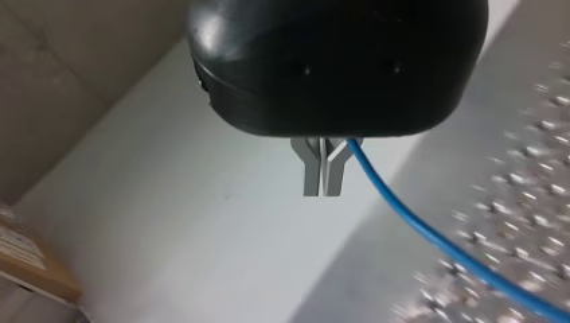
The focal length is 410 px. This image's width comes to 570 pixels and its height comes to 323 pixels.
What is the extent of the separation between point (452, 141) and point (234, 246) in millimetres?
1011

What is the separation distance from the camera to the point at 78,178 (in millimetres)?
1849

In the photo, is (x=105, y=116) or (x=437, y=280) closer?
(x=437, y=280)

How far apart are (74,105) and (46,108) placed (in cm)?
12.5

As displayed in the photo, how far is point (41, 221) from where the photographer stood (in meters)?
1.754

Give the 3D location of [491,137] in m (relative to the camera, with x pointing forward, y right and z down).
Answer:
(0.241, 0.118, -0.021)

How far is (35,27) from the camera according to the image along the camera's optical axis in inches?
69.05

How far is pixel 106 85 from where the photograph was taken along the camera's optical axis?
2065 mm

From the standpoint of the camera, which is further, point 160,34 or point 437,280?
point 160,34

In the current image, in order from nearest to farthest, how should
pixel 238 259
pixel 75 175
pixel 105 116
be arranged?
1. pixel 238 259
2. pixel 75 175
3. pixel 105 116

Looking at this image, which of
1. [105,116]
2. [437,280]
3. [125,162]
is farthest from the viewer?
[105,116]

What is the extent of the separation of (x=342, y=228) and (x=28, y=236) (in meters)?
1.168

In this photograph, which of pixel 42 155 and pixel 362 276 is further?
pixel 42 155

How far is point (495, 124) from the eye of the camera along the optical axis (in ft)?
0.804

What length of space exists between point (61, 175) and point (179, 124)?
2.190 feet

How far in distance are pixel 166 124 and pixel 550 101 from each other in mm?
1729

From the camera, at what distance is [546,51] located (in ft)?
0.859

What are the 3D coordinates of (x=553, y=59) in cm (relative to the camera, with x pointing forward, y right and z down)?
(25.5, 16.5, -7.1)

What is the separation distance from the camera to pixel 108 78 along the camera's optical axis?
2.056 meters

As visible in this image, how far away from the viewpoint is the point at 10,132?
1.825 metres

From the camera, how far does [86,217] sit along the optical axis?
1.625 meters

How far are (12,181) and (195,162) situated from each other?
1.000 m

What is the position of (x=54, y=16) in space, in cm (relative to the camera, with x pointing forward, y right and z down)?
(179.2, -103.0, -68.9)
